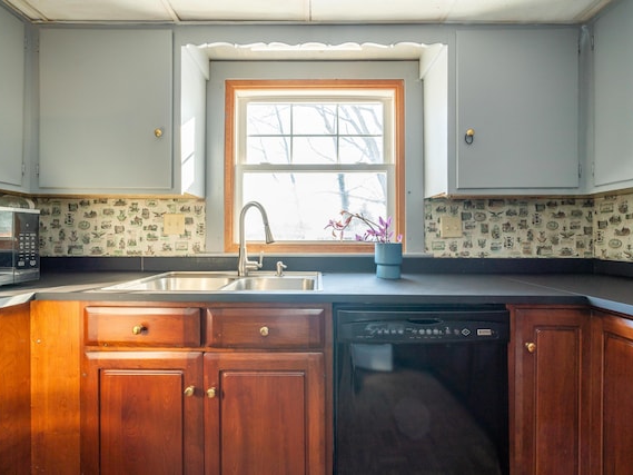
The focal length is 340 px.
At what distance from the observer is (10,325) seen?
44.8 inches

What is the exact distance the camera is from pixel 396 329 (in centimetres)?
118

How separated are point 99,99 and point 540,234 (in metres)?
2.30

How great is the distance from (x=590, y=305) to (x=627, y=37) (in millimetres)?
1109

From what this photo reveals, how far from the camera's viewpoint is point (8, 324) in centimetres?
113

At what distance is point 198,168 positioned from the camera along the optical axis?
176 centimetres

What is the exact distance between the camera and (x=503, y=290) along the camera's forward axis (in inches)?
50.9

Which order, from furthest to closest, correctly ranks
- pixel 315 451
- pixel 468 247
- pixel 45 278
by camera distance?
pixel 468 247, pixel 45 278, pixel 315 451

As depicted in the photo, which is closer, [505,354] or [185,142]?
[505,354]

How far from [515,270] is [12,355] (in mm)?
2221

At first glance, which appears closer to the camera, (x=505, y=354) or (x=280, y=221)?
(x=505, y=354)

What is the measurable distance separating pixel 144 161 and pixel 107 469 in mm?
1224

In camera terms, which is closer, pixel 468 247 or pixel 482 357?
pixel 482 357

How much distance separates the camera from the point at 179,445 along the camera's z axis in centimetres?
118

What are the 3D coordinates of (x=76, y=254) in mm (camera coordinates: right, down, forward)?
(-1300, 90, 1801)

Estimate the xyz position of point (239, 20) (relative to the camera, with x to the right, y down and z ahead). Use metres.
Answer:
(-0.35, -1.00, 1.56)

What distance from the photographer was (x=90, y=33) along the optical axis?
5.03 feet

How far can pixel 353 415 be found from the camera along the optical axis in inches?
46.6

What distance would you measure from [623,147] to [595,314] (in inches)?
28.9

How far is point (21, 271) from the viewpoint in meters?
1.35

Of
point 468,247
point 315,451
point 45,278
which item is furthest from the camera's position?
point 468,247

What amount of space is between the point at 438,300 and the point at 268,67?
1.52m

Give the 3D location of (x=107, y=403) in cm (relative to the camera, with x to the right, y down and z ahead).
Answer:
(-74, 59, 119)
